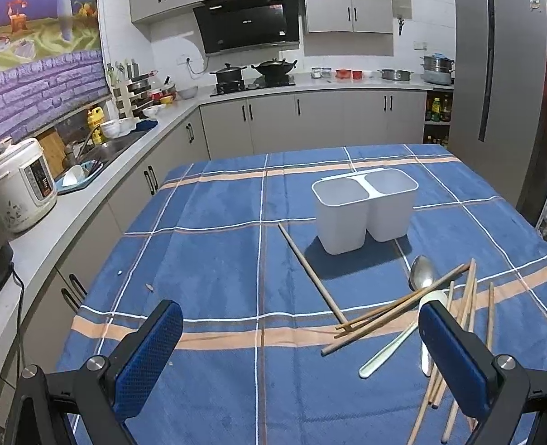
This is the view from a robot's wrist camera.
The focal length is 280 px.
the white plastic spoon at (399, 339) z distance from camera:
27.7 cm.
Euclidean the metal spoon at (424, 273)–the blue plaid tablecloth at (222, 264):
29.5 cm.
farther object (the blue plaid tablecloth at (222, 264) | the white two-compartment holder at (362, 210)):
The blue plaid tablecloth.
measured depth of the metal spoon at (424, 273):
33.2 cm.
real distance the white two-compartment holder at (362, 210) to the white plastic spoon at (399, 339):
17.5 cm.
